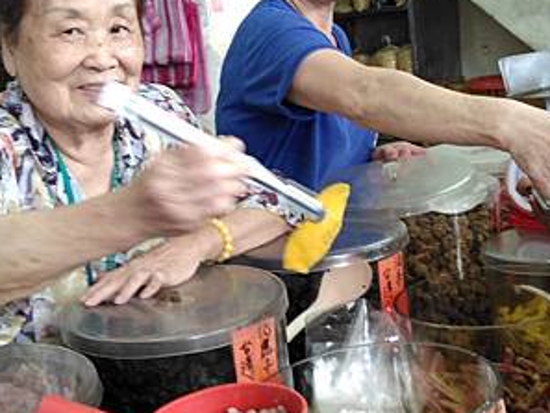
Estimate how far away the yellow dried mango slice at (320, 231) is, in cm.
92.9
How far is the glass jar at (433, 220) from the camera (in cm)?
116.1
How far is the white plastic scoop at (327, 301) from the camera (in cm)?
103.0
